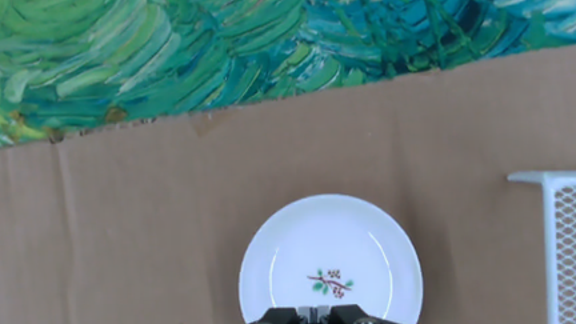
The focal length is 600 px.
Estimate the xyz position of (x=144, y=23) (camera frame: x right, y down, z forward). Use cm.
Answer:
(-8.7, -8.4, 37.2)

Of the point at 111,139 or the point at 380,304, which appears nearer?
the point at 380,304

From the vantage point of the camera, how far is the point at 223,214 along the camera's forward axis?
36.3cm

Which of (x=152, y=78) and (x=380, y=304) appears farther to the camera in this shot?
(x=152, y=78)

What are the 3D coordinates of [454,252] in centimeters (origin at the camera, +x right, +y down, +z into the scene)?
(9.8, 5.4, 35.2)

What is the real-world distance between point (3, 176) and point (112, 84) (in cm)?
8.5

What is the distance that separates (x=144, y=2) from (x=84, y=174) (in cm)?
11.0

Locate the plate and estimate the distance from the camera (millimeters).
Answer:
(331, 259), 347 millimeters

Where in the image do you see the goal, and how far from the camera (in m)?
[568, 270], 0.343 m

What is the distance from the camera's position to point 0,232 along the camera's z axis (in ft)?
1.218

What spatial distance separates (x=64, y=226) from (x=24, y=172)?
1.58 inches

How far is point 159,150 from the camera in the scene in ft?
1.203

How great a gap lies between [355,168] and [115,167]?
14.4 cm

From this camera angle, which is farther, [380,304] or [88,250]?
[88,250]

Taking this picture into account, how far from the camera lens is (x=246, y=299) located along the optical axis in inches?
13.70

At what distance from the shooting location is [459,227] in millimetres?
352

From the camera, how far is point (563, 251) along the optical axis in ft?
1.123

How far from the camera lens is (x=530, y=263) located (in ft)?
1.142

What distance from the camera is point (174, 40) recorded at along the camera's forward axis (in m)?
0.371
